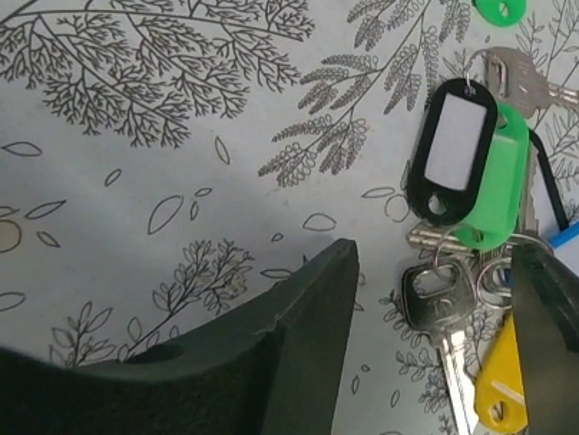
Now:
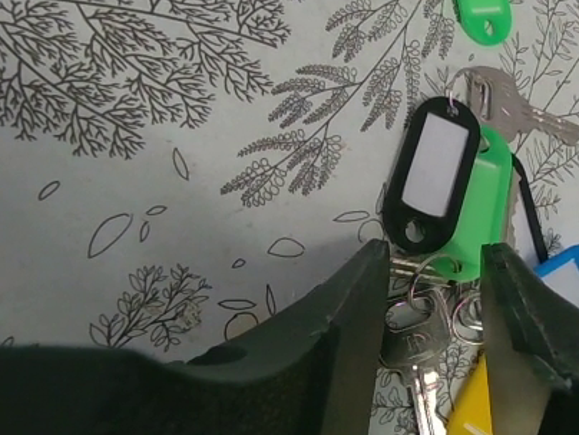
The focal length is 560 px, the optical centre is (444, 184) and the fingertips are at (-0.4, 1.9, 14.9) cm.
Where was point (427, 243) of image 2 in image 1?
[450, 215]
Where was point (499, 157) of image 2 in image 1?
[517, 132]
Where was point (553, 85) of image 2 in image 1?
[571, 61]
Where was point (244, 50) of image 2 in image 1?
[273, 46]
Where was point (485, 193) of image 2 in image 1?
[503, 167]
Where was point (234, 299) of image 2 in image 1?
[274, 269]
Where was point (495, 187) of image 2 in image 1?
[513, 161]
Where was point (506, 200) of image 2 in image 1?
[525, 172]
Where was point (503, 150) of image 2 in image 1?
[521, 125]
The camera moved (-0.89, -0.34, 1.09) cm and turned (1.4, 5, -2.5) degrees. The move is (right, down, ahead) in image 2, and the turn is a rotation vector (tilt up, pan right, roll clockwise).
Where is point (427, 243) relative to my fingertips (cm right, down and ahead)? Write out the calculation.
Match in image 1: (450, 215)
Lens distortion: small
With the camera's turn undone = (450, 215) rotated by (-1.4, -5, 2.5) degrees = (399, 228)
Parallax in x = 399 - 427 = -28 px
Pixels from centre = 399 - 444 = -45 px
Depth = (focal length * move right - pixels from centre * move ahead) / parallax = (560 * (-0.89) - (-45) * 1.09) / (-28) = (-498.4 - (-49.05)) / (-28) = -449.35 / (-28) = 16.0 cm
Right of the camera = (x - centre x) * depth / focal length = (427 - 444) * 16.0 / 560 = -0.5 cm
Down from the camera = (y - centre y) * depth / focal length = (243 - 184) * 16.0 / 560 = 1.7 cm
Offset = (right, down, depth) - fingertips = (-0.5, 1.7, 16.0) - (-0.4, 1.9, 14.9) = (-0.1, -0.2, 1.1) cm
Is that point where the fingertips would close? maybe
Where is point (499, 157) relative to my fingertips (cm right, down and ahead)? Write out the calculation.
Match in image 1: (517, 132)
Lens distortion: small
With the camera's turn undone = (517, 132) rotated by (-1.4, -5, 2.5) degrees = (470, 148)
Parallax in x = 470 - 499 = -29 px
Pixels from centre = 470 - 444 = 26 px
Depth = (focal length * move right - pixels from centre * move ahead) / parallax = (560 * (-0.89) - 26 * 1.09) / (-29) = (-498.4 - 28.34) / (-29) = -526.74 / (-29) = 18.2 cm
Right of the camera = (x - centre x) * depth / focal length = (499 - 444) * 18.2 / 560 = 1.8 cm
Down from the camera = (y - centre y) * depth / focal length = (157 - 184) * 18.2 / 560 = -0.9 cm
Offset = (right, down, depth) - fingertips = (1.8, -0.9, 18.2) - (-0.4, 1.9, 14.9) = (2.2, -2.8, 3.3) cm
Is that point where the fingertips would close? no
